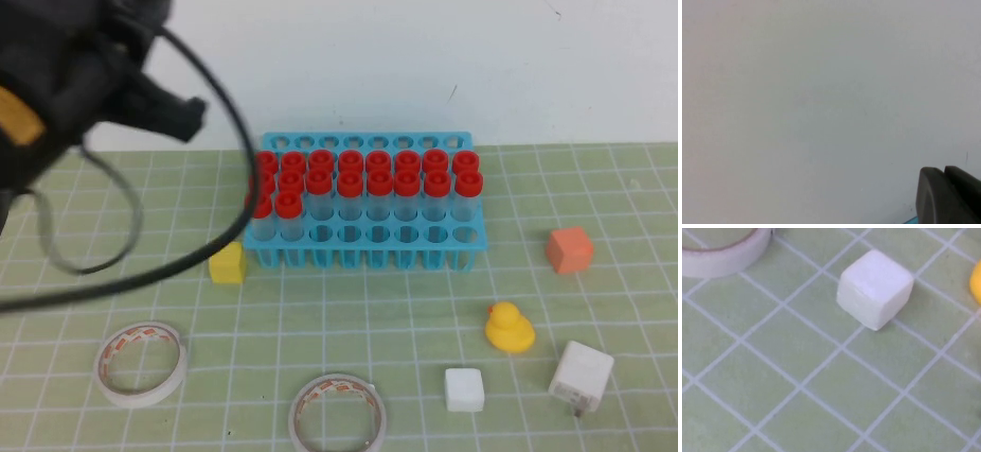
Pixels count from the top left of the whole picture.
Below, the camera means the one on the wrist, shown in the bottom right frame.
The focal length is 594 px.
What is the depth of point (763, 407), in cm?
35.7
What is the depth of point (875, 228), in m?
0.437
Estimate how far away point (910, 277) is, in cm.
37.8
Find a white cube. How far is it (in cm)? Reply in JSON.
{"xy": [875, 288], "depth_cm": 37.1}
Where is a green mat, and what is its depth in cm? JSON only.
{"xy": [779, 430], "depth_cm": 35.0}
